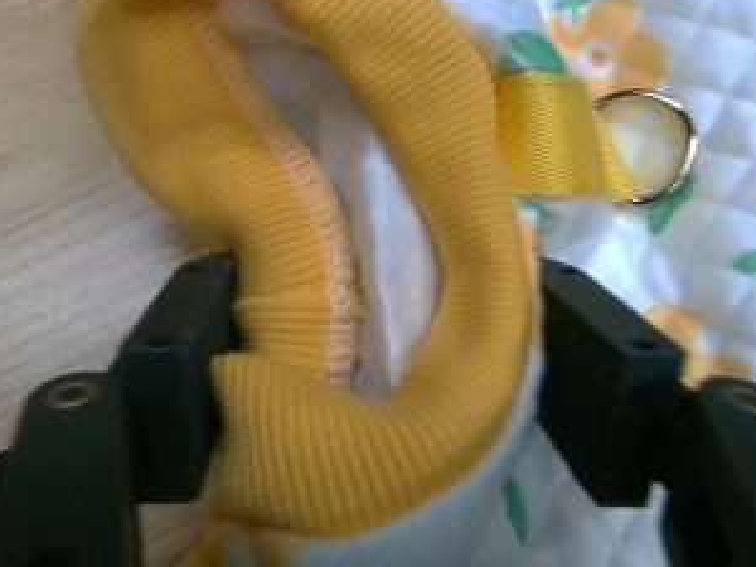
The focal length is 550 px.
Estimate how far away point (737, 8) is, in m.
0.107
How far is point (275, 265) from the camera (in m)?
0.083
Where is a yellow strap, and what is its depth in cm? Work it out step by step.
Pixel: (558, 149)
Edges: (565, 76), (565, 195)
Apparent size = 195 - 76 = 119 px
True size: about 1.7 cm
Distance from the camera = focal length * true size / apparent size = 550 * 1.7 / 119 = 7.9 cm
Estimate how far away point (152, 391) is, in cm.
6.6
